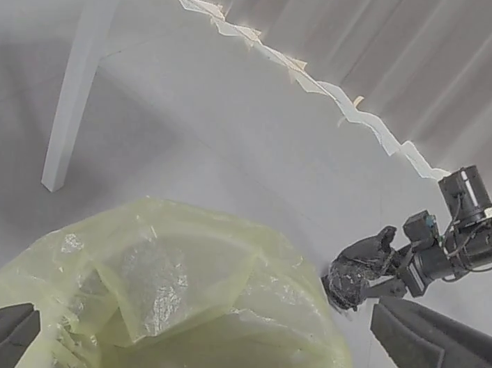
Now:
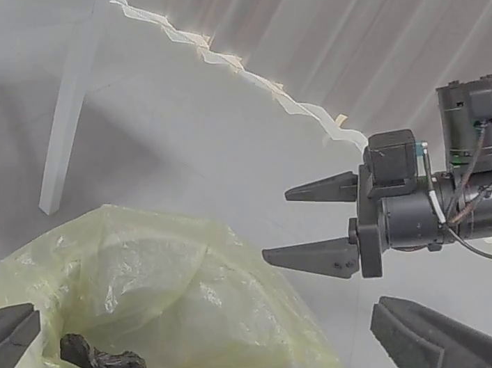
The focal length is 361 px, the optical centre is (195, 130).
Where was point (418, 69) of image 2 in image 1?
[443, 56]
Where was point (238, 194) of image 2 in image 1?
[256, 175]
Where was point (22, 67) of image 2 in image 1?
[27, 27]
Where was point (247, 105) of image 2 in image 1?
[263, 80]
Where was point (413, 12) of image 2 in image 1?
out of view
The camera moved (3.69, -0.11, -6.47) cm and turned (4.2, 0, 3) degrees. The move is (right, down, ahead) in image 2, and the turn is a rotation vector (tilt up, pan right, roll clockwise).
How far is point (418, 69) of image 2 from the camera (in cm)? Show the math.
Match in image 1: (443, 56)
Lens distortion: too large to triangulate
Estimated depth ≈ 114.0 cm
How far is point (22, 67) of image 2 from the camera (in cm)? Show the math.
Match in image 1: (27, 27)
Lens distortion: too large to triangulate
Estimated depth ≈ 89.1 cm
